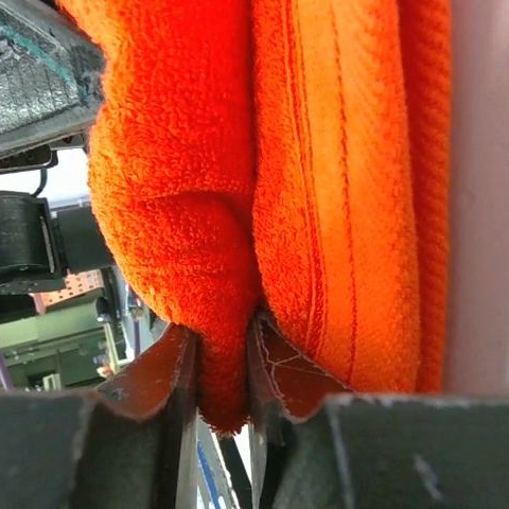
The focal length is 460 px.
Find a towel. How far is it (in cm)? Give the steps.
Position in the image: (267, 163)
Edges: (97, 216), (446, 216)
Size in the image = 446 - 97 = 349 px
Actual size ≈ 7.6 cm
Depth = focal length · actual size / size in the image = 460 · 7.6 / 349 = 10.0 cm
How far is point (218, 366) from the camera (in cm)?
11.5
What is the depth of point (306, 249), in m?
0.100
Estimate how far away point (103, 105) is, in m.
0.102
